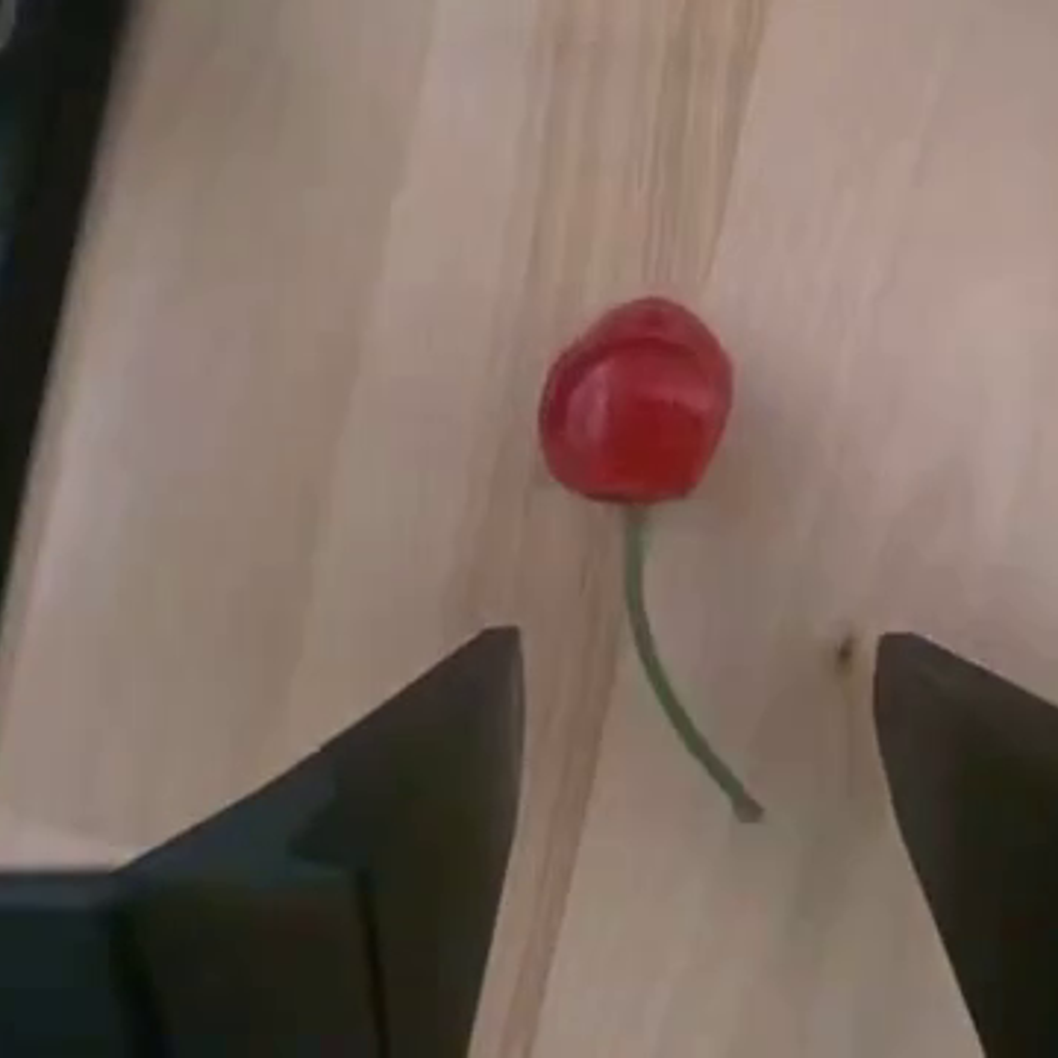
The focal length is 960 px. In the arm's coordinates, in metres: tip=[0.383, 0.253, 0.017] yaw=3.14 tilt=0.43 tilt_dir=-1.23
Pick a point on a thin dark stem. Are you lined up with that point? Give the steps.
Thin dark stem: pixel (700, 750)
Going straight down, the gripper lands at: (724, 666)
Offset right in the image ≈ -0.003 m
Offset up in the image ≈ -0.012 m
Image right, in the arm's axes = (cos(yaw), sin(yaw)) = (cos(3.14), sin(3.14)) = (-1.000, 0.002)
Image up, in the arm's axes = (-sin(yaw), cos(yaw)) = (-0.002, -1.000)
Move = offset right × image right + offset up × image up = -0.003 × (-1.000, 0.002) + (-0.012) × (-0.002, -1.000) = (0.003, 0.012) m
Goal = tip + move = (0.383, 0.253) + (0.003, 0.012) = (0.386, 0.265) m
Distance to move = √(0.003² + 0.012²) = 0.012 m
Lined up (within 0.02 m)? 0.012 < 0.02, so yes
